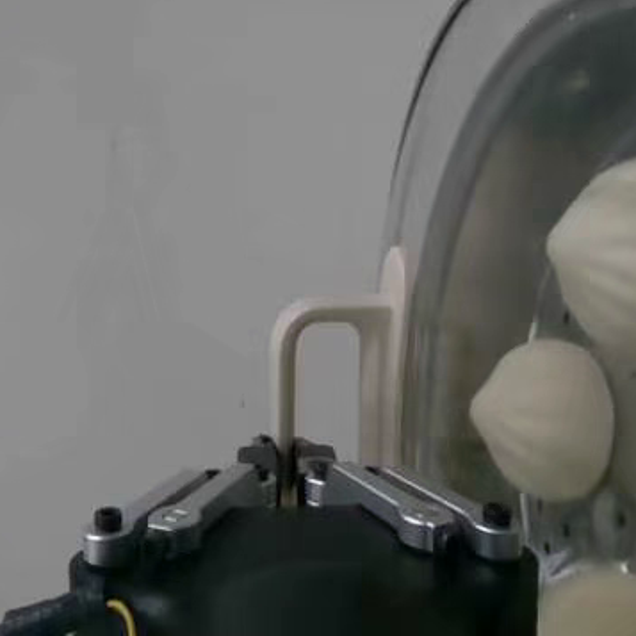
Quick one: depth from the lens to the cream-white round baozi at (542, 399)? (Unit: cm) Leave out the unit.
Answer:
26.3
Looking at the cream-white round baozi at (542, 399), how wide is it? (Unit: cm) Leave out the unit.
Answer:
6.2
